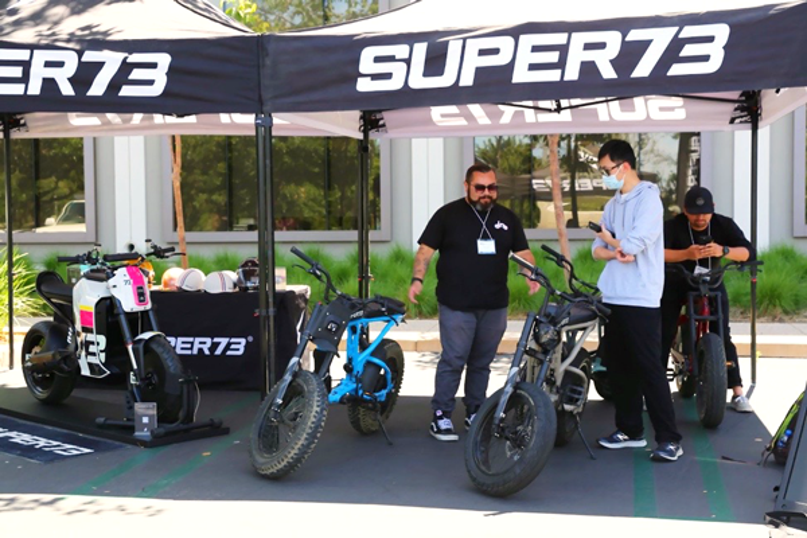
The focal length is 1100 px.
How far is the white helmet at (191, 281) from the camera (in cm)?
922.7
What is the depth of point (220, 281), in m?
9.086
